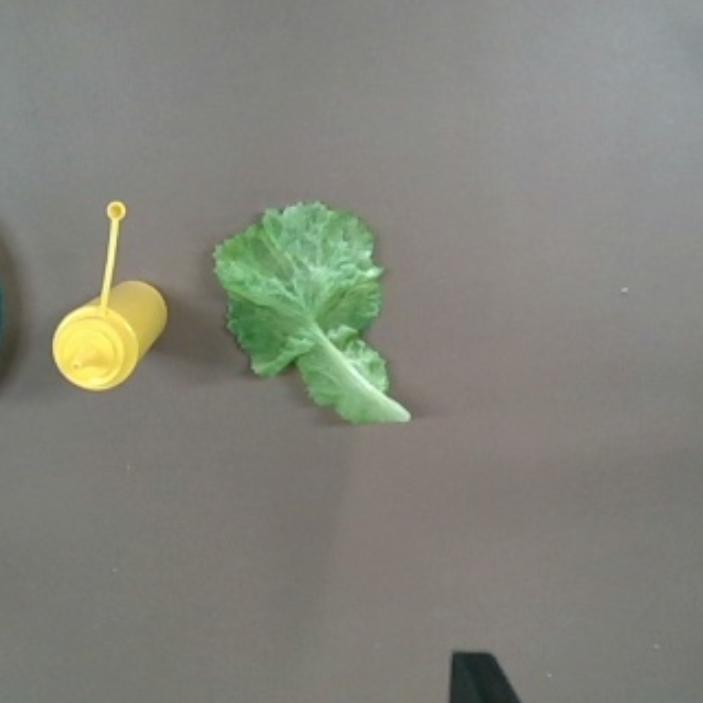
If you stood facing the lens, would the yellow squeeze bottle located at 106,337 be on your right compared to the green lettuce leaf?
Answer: Yes.
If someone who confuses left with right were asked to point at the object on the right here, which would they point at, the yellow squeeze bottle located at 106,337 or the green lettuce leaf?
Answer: The yellow squeeze bottle.
